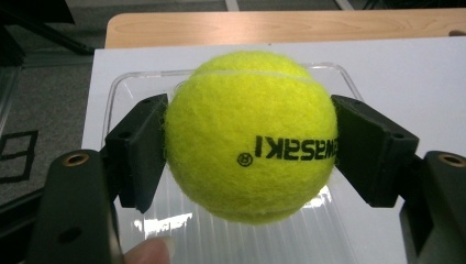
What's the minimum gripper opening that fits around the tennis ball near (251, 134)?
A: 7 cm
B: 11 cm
A: 7 cm
